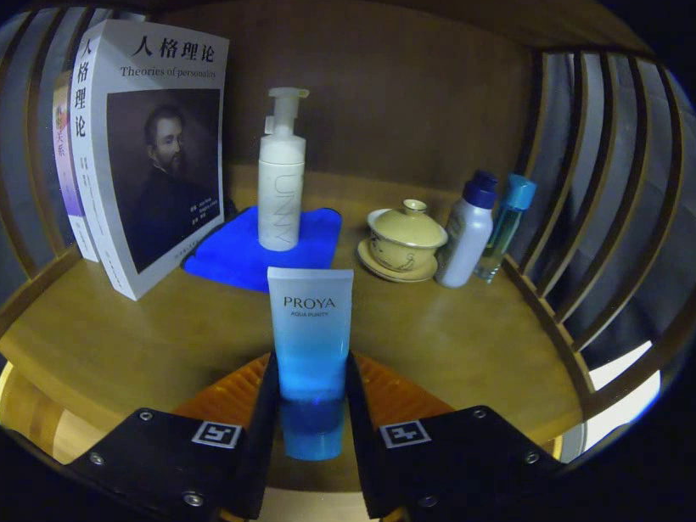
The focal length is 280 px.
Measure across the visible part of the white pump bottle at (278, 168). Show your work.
Physical size ~ 3.9 cm
Opposite edges: (259, 167), (303, 170)
Size in the image = sqrt((303 - 259)**2 + (170 - 167)**2) = 44 px
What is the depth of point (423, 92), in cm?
26.2
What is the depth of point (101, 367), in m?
0.14
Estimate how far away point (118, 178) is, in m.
0.16
